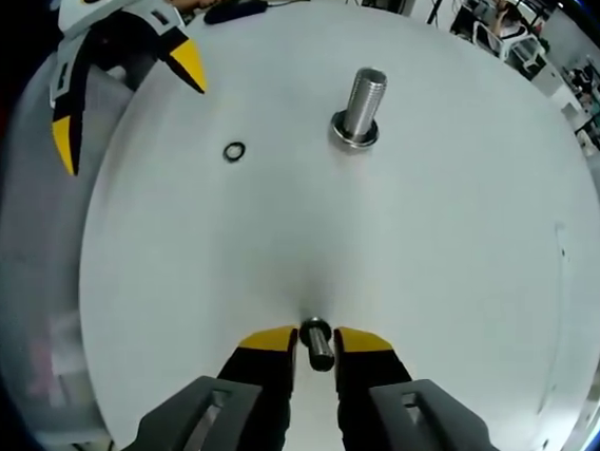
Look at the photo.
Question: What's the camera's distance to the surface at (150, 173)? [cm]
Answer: The camera is 16.4 cm from the surface at (150, 173).

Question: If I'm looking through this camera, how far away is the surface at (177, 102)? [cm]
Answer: 18.7 cm or so.

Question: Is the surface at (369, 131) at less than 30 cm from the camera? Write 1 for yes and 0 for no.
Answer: 1

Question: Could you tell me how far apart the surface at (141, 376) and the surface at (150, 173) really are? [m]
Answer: Just about 0.174 m.

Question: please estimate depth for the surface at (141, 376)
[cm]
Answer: It's 11.6 cm away.

